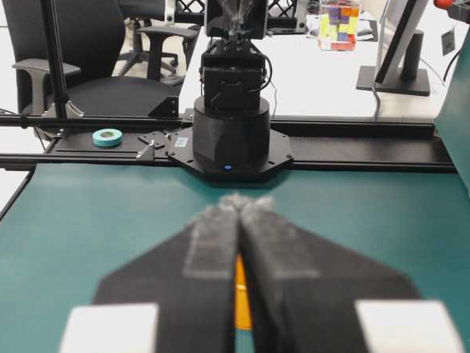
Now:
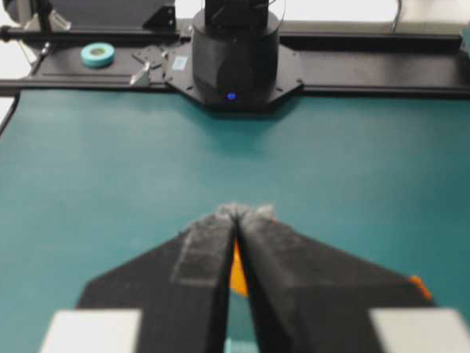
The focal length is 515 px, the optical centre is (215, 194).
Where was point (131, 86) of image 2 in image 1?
[137, 160]
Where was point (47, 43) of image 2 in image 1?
[62, 129]
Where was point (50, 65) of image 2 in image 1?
[63, 145]
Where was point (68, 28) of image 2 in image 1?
[81, 115]
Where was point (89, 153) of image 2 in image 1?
[97, 212]
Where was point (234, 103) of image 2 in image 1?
[230, 173]
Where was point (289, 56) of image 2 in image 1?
[280, 137]
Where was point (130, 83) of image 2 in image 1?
[137, 157]
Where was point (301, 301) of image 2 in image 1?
on the gripper
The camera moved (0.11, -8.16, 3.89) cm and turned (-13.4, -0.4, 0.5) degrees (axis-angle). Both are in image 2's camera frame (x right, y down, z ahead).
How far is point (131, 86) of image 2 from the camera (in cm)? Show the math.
Same point in image 1: (137, 160)
Lens distortion: small
Corrected for the turn = (137, 160) rotated by (13.4, 0.4, -0.5) degrees = (136, 36)
Disparity in y = 36 − 86 = -50 px
Pixels from centre = 36 − 194 = -158 px
Depth = (focal length × move down − pixels from centre × move ahead) / disparity = (515 × (-8.16) − (-158) × 3.89) / (-50) = (-4202.4 − (-614.62)) / (-50) = -3587.78 / (-50) = 71.8 cm
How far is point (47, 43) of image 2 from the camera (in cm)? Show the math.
Same point in image 1: (62, 129)
Lens distortion: small
Corrected for the turn = (62, 129) rotated by (13.4, 0.4, -0.5) degrees = (56, 2)
Disparity in y = 2 − 43 = -41 px
Pixels from centre = 2 − 194 = -192 px
Depth = (focal length × move down − pixels from centre × move ahead) / disparity = (515 × (-8.16) − (-192) × 3.89) / (-41) = (-4202.4 − (-746.88)) / (-41) = -3455.52 / (-41) = 84.3 cm
